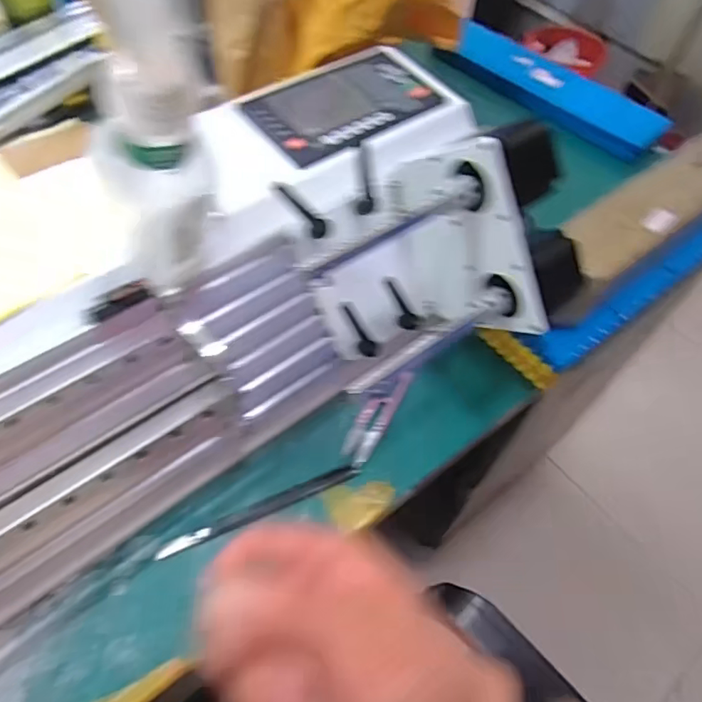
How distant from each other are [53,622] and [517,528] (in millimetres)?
1084

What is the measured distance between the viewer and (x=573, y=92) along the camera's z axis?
0.765 m

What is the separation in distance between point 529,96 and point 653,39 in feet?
5.536

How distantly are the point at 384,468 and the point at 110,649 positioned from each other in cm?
22.8

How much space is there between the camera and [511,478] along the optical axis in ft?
3.892

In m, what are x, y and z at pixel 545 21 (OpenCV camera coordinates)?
(0.801, -1.358, 2.238)

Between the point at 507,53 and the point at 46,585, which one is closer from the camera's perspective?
the point at 46,585

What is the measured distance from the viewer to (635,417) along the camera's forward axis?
1682 mm

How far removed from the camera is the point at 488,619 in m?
0.495

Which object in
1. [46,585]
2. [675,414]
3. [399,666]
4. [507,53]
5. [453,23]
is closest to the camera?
[399,666]

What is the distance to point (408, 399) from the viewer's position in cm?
47.1

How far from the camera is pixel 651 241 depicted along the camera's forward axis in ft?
1.526

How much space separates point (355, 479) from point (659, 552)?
1.441 meters

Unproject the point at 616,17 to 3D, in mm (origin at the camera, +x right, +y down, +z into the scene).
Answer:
(1028, -1293, 2109)

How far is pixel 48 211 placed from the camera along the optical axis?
1.800 ft

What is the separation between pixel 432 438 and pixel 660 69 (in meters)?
2.206

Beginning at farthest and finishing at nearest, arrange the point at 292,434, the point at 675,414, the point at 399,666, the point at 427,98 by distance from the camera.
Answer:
1. the point at 675,414
2. the point at 427,98
3. the point at 292,434
4. the point at 399,666

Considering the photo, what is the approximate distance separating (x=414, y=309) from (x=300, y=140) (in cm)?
16.9

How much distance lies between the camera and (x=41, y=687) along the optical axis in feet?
1.141

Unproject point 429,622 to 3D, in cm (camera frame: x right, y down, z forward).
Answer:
(3.5, 12.2, 24.4)

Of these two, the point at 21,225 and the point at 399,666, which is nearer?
the point at 399,666

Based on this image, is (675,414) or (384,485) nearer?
(384,485)

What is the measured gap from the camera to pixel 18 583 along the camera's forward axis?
1.168 feet
